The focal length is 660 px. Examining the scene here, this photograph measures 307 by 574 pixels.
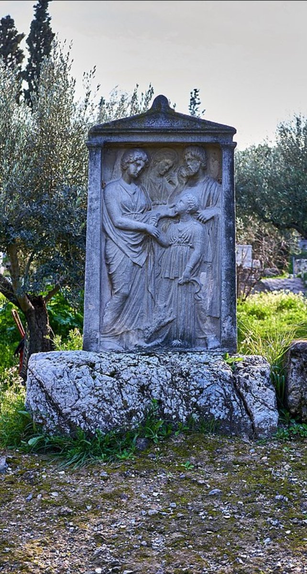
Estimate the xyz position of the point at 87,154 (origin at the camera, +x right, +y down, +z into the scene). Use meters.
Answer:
(-0.99, -1.97, 9.77)

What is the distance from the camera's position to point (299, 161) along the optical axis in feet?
45.6

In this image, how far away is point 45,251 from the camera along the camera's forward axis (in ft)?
30.2

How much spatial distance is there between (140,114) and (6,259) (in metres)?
3.94

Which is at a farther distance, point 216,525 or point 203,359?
point 203,359

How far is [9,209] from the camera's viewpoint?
8664 mm

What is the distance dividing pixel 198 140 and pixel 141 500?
11.8ft

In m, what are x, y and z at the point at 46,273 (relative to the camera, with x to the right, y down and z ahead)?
(-1.45, -0.18, 8.86)

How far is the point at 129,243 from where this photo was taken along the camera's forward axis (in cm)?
666

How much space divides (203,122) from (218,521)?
3.87 meters

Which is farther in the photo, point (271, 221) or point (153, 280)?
point (271, 221)

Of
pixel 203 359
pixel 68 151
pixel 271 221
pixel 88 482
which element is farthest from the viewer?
pixel 271 221

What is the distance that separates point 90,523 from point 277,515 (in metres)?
1.28

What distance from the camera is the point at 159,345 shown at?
21.9 feet

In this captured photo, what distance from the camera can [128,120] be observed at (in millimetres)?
6566

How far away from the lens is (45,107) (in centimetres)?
955

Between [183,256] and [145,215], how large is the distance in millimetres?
575

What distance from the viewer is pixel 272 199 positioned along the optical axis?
14.0m

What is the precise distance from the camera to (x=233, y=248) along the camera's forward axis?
21.6 ft

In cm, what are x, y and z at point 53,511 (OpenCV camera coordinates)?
(-70, 158, 462)

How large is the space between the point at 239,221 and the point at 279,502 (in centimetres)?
1049

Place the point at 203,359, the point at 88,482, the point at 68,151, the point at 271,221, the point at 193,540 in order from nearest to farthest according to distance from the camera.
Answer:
1. the point at 193,540
2. the point at 88,482
3. the point at 203,359
4. the point at 68,151
5. the point at 271,221

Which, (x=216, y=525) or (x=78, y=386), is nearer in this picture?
(x=216, y=525)
